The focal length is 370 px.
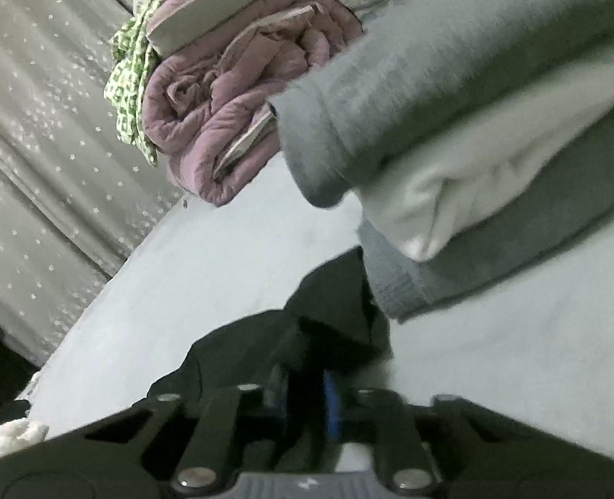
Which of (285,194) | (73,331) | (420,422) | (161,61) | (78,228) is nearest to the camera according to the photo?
(420,422)

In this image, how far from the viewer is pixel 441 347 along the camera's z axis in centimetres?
15.5

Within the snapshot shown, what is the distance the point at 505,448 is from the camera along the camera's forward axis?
0.06m

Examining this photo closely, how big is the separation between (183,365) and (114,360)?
10.91 inches

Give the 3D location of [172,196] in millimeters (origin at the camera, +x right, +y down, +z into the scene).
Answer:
(-826, -337, 2147)

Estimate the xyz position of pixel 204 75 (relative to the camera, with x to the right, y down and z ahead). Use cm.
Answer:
(-20.3, -35.2, 65.8)

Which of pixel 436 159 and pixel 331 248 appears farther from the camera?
pixel 331 248

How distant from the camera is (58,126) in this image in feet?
5.78

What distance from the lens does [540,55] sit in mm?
96

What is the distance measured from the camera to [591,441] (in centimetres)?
8.0

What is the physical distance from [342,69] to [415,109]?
0.05m

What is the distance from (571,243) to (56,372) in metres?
1.15

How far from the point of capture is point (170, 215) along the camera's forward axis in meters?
1.16

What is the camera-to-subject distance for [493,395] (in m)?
0.12

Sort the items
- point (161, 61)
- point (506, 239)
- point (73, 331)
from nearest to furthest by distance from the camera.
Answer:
point (506, 239), point (161, 61), point (73, 331)

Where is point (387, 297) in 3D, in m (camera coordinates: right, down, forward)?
(0.039, 0.023, 0.175)

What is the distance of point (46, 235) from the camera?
184.9cm

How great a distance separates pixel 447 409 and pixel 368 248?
0.392 ft

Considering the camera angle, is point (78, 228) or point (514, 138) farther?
point (78, 228)

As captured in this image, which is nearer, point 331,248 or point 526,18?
point 526,18

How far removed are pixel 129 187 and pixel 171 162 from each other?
146.0cm

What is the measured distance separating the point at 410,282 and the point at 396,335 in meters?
0.03

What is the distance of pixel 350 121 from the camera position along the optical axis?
125 mm
